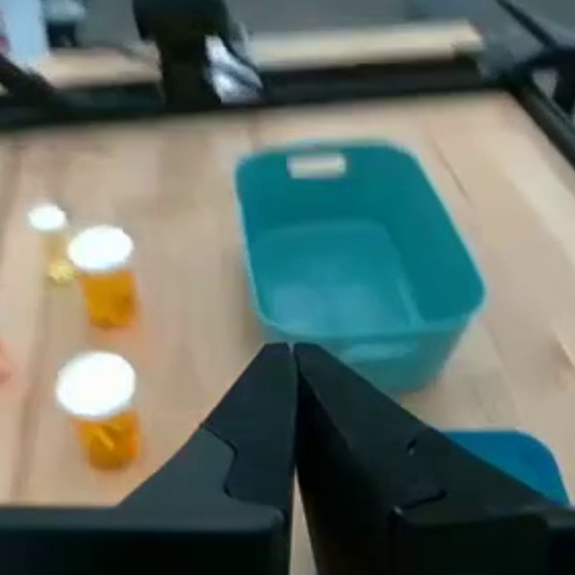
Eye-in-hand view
[INFO] required jaw opening for the white cap at pixel 95,377: 4.6 cm.
[INFO] further back: the white cap at pixel 95,377 or the teal bin at pixel 365,275: The teal bin.
